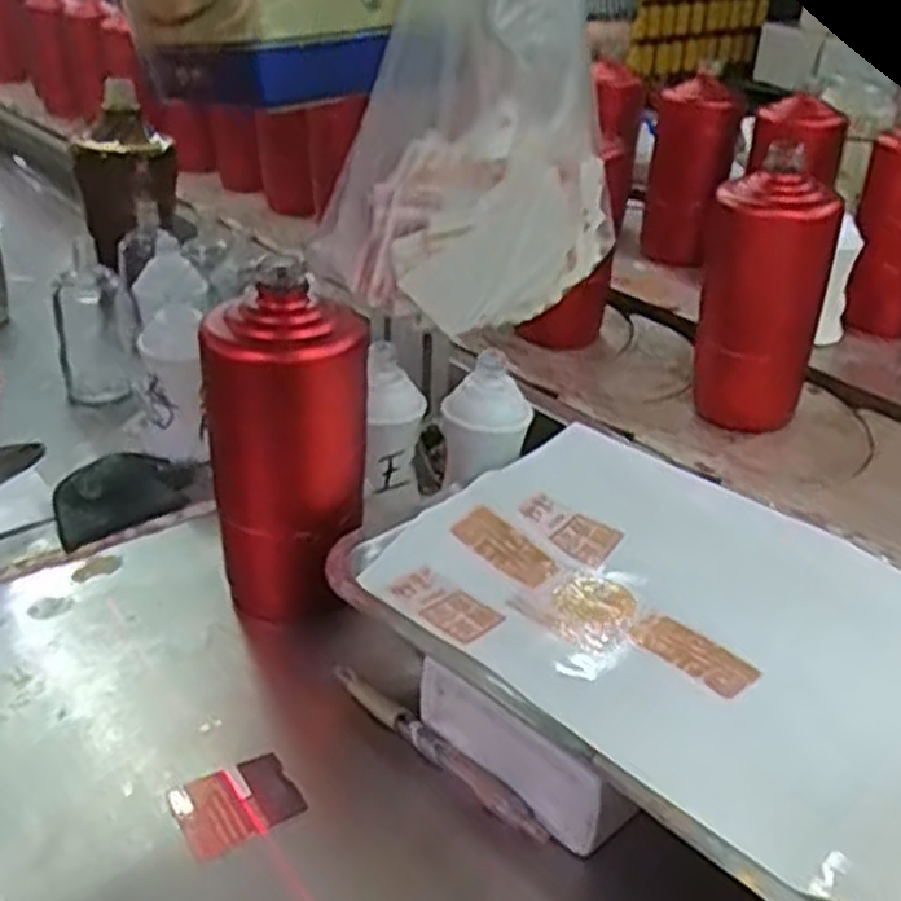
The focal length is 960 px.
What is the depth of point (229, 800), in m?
0.43
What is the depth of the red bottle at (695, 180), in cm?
101.1
